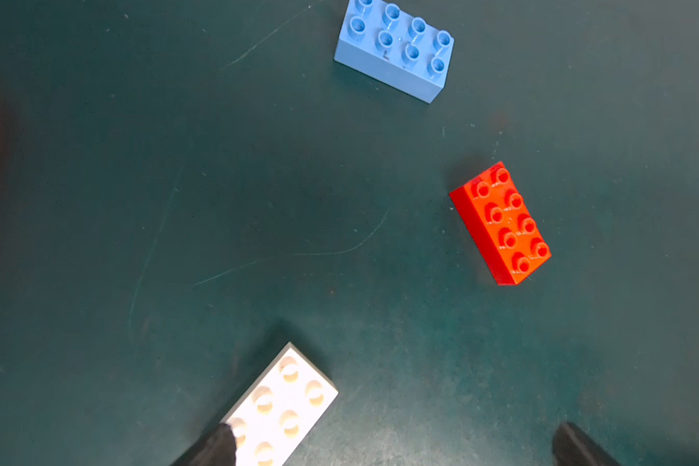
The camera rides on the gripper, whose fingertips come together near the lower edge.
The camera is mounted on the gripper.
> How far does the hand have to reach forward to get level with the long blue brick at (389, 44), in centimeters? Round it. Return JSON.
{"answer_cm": 16}
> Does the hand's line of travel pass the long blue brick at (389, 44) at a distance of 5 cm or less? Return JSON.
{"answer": false}
